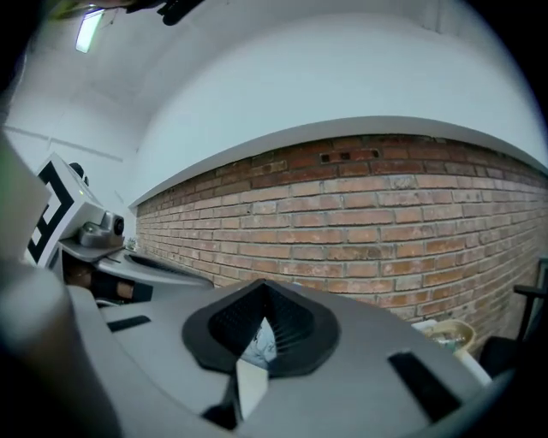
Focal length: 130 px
### what is distance of the spot at (x=271, y=142) to the camera
Give it in meters.
approximately 0.430 m

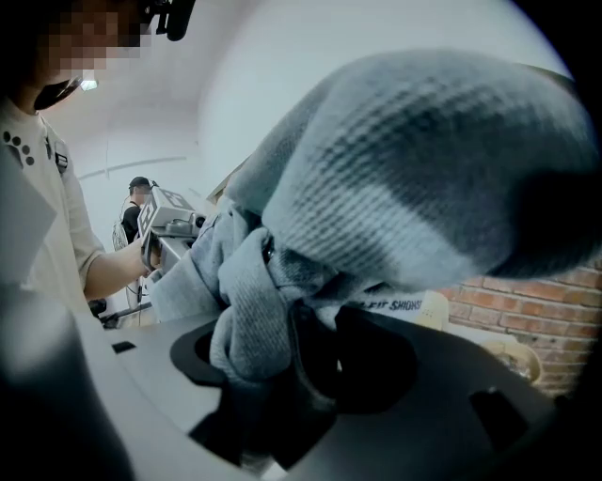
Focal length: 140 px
### what is distance of the spot at (x=169, y=172) to the camera
Give it in meters.
approximately 1.544 m

